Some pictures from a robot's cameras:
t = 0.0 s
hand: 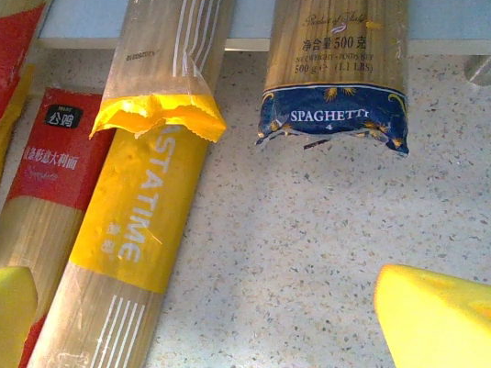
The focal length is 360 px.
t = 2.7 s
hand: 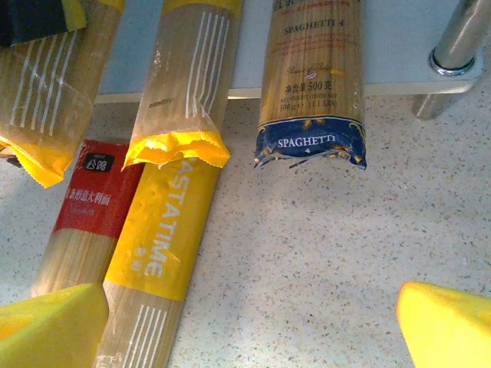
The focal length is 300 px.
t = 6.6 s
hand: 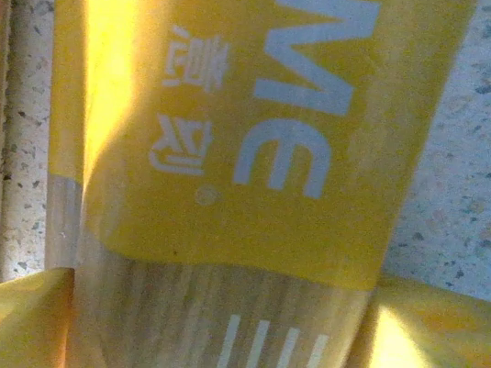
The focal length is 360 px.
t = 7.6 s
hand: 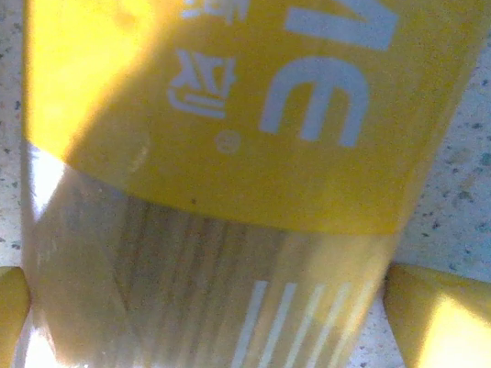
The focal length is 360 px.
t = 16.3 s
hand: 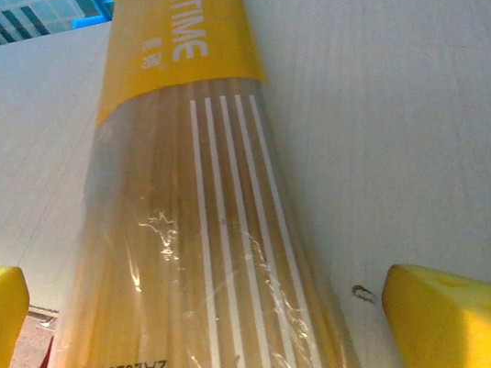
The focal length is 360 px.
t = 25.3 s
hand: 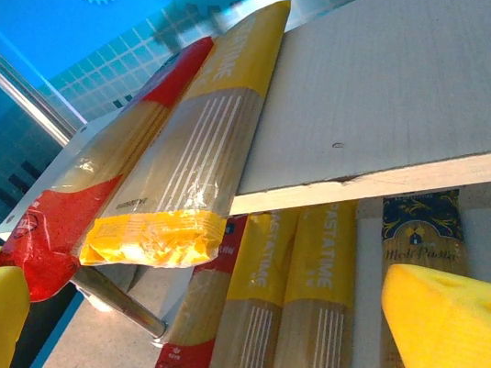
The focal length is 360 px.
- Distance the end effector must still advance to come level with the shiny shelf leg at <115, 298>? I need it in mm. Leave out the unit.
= 283
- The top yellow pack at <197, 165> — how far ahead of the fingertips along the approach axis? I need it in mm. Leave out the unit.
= 109
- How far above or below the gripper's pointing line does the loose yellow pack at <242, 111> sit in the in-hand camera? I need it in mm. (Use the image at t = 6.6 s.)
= up by 52
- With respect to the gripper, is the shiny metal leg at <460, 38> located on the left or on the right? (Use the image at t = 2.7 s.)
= right
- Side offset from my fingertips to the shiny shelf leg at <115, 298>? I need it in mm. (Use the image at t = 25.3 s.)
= left by 118
